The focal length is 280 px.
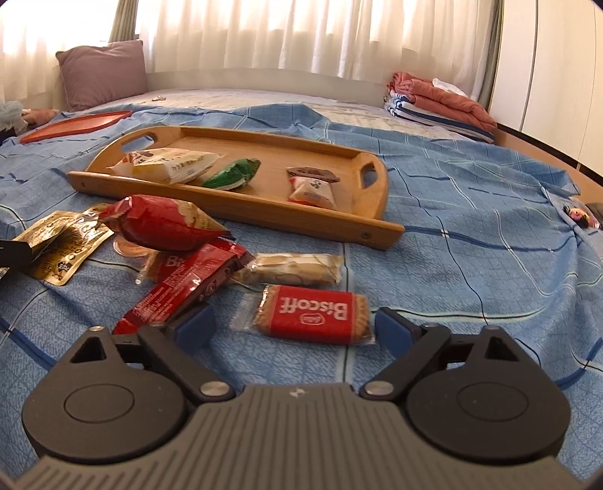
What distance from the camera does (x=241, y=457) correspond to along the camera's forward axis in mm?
37

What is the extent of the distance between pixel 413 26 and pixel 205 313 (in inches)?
72.04

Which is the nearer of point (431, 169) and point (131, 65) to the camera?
point (431, 169)

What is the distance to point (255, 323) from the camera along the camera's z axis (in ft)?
0.479

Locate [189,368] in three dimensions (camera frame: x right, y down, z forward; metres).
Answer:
(-0.028, 0.033, 0.063)

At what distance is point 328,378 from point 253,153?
13.51 inches

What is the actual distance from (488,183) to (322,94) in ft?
4.175

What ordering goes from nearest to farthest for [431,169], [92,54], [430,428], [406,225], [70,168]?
[430,428] < [406,225] < [70,168] < [431,169] < [92,54]

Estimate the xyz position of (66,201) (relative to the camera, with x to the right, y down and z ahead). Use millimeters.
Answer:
(-267, -44, 241)

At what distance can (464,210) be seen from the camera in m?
0.285

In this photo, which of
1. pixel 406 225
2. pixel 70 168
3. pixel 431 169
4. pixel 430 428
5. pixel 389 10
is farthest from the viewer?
pixel 389 10

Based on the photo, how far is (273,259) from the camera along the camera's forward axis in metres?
0.186

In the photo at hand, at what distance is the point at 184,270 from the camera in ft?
0.506

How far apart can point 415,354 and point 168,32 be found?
197.9 cm

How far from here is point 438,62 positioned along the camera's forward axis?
130.4 centimetres

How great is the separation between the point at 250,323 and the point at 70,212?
239 millimetres

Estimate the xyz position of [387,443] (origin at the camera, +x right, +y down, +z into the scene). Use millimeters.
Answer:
(16, 37, 39)

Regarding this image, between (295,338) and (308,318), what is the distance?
0.013 m

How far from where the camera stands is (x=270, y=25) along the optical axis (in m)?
1.262

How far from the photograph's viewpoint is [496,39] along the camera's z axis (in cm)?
102.7

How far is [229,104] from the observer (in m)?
0.903

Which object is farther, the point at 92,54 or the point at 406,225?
the point at 92,54

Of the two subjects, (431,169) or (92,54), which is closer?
(431,169)
